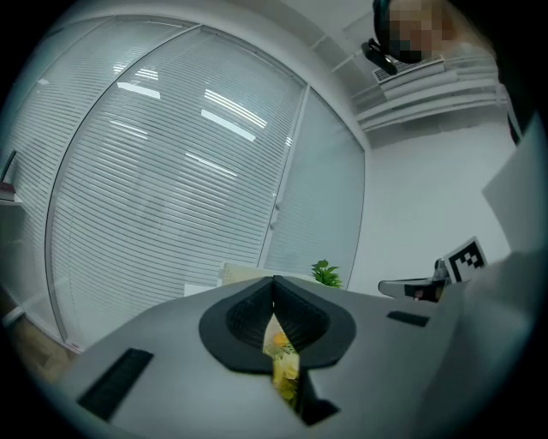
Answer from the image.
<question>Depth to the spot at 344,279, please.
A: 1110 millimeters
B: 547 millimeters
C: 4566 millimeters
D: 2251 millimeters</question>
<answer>A</answer>
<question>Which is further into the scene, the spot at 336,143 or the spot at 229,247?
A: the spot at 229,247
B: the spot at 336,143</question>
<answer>B</answer>
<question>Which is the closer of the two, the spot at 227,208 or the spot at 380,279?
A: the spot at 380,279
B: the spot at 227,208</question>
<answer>B</answer>
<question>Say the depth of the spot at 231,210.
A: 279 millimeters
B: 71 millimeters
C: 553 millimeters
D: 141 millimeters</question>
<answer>C</answer>
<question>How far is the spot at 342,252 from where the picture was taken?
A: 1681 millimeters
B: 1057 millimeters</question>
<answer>B</answer>
